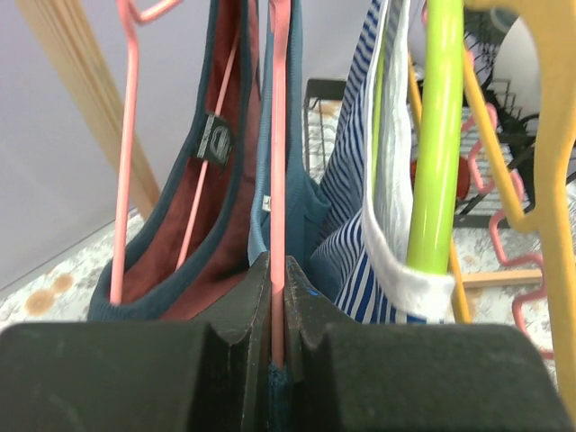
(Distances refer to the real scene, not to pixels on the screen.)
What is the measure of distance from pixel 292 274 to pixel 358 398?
8.3cm

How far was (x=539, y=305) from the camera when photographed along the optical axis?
56.1cm

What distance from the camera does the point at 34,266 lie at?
1.841 feet

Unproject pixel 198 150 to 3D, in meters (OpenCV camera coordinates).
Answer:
(-0.055, -0.046, 0.238)

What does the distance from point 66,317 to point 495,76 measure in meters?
0.68

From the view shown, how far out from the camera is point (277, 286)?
4.51 inches

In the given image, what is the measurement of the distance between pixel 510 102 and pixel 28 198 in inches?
25.63

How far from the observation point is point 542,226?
0.486 ft

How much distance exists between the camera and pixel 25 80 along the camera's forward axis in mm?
380

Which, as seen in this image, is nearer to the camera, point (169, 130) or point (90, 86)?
point (90, 86)

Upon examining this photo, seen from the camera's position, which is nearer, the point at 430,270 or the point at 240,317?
the point at 240,317

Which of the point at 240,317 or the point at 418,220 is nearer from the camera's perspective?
the point at 240,317

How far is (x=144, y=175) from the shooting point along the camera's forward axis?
22.2 centimetres

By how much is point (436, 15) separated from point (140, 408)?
0.439ft

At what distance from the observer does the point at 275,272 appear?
0.381 feet

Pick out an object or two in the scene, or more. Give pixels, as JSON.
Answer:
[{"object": "thin pink hanger", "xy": [279, 135]}]

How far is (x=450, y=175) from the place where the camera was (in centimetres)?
10.2

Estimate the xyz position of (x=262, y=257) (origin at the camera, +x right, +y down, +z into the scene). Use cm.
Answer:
(-0.7, 1.4, 13.1)
